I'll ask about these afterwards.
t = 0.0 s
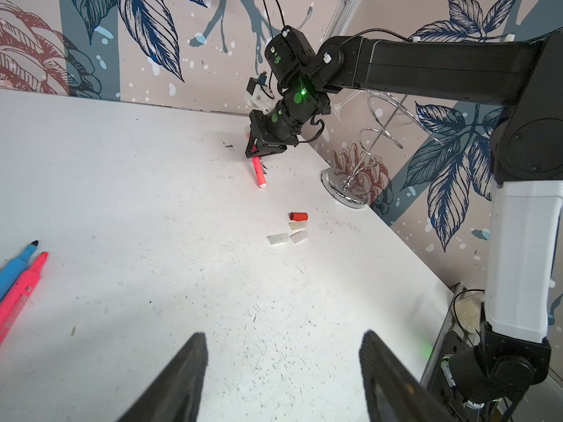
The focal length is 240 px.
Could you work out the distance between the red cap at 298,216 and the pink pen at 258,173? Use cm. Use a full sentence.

The pink pen at 258,173 lies at a distance from the red cap at 298,216 of about 12.7 cm.

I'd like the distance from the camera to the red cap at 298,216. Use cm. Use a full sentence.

The camera sees the red cap at 298,216 at a depth of 49.1 cm.

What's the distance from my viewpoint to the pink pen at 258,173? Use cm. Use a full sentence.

The camera is separated from the pink pen at 258,173 by 52.3 cm.

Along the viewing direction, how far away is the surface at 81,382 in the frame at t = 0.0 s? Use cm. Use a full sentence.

The camera depth at the surface at 81,382 in the frame at t = 0.0 s is 21.2 cm.

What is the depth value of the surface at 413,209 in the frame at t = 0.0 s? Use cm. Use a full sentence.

The surface at 413,209 in the frame at t = 0.0 s sits 68.2 cm from the camera.

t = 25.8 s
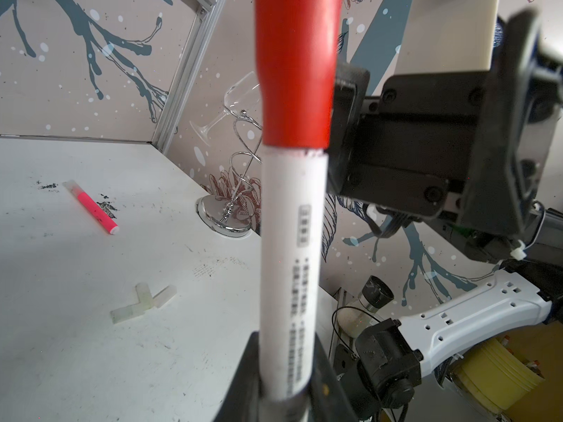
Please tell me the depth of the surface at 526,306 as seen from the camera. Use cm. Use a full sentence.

Relative to the camera, the surface at 526,306 sits at a depth of 31.8 cm.

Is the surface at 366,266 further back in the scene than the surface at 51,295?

Yes.

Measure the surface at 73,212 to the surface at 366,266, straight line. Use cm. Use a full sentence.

Going straight from the surface at 73,212 to the surface at 366,266 covers 65.1 cm.

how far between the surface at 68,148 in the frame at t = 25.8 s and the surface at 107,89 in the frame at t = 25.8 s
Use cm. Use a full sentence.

The real-world distance between the surface at 68,148 in the frame at t = 25.8 s and the surface at 107,89 in the frame at t = 25.8 s is approximately 17.0 cm.

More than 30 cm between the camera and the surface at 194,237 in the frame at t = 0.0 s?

Yes.

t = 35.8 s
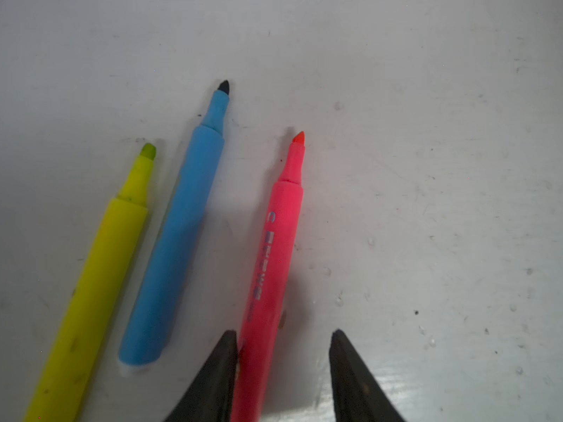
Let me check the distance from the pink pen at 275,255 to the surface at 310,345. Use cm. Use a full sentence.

As the crow flies, the pink pen at 275,255 to the surface at 310,345 is 4.5 cm.

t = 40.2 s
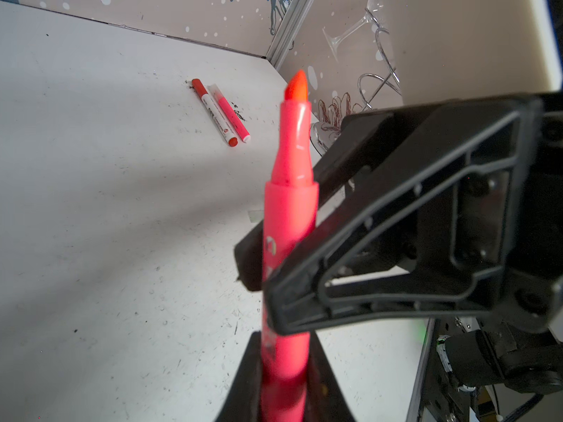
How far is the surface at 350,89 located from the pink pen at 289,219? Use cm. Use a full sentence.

A straight line from the surface at 350,89 to the pink pen at 289,219 would be 68.7 cm long.

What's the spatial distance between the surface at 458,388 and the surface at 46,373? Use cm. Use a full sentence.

Taking depth into account, the surface at 458,388 and the surface at 46,373 are 47.3 cm apart.

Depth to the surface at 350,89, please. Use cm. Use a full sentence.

The depth of the surface at 350,89 is 64.4 cm.

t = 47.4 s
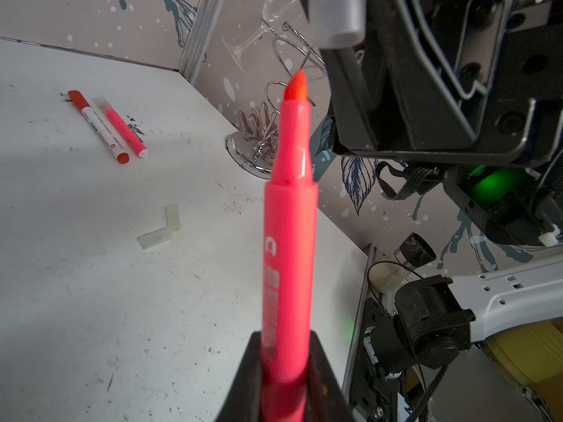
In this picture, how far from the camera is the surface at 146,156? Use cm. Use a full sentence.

The distance from the camera to the surface at 146,156 comes out to 37.8 cm.

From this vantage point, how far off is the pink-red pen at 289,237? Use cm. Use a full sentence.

The z-distance from the camera to the pink-red pen at 289,237 is 6.1 cm.

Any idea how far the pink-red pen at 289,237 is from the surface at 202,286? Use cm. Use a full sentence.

The distance from the pink-red pen at 289,237 to the surface at 202,286 is 26.8 cm.

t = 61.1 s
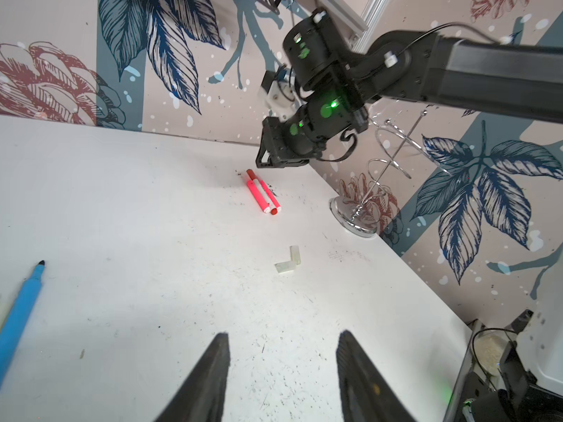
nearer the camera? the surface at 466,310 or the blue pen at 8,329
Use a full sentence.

Of the surface at 466,310 and the blue pen at 8,329, the lower depth value goes to the blue pen at 8,329.

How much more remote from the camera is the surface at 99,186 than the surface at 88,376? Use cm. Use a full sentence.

The depth of the surface at 99,186 exceeds that of the surface at 88,376 by 15.6 cm.

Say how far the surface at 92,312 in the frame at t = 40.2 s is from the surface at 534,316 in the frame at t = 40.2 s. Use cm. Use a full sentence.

The 3D distance between the surface at 92,312 in the frame at t = 40.2 s and the surface at 534,316 in the frame at t = 40.2 s comes to 26.2 cm.

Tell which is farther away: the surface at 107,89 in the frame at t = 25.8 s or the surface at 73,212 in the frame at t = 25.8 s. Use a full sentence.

Between the surface at 107,89 in the frame at t = 25.8 s and the surface at 73,212 in the frame at t = 25.8 s, the greater distance from the camera belongs to the surface at 107,89 in the frame at t = 25.8 s.

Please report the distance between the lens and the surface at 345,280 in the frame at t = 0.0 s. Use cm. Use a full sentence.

Relative to the camera, the surface at 345,280 in the frame at t = 0.0 s sits at a depth of 44.7 cm.

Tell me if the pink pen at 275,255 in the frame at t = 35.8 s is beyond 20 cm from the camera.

No.

